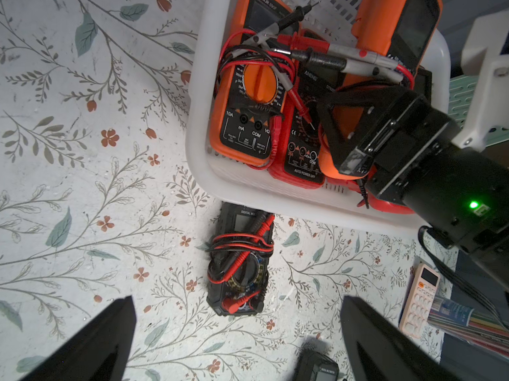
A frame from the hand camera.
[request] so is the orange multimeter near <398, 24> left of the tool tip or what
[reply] no
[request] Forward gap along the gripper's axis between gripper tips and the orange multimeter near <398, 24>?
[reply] 17.9 centimetres
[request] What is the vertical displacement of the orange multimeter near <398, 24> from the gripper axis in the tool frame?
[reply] up: 11.9 centimetres
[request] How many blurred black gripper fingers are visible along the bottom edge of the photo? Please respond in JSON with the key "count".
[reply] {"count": 2}
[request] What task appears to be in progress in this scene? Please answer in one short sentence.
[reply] Multimeters appear to be being gathered into a white basket.
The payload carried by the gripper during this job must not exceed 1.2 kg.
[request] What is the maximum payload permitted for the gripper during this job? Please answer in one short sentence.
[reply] The maximum permitted payload is 1.2 kg.
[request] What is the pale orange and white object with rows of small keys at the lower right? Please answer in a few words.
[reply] A calculator.
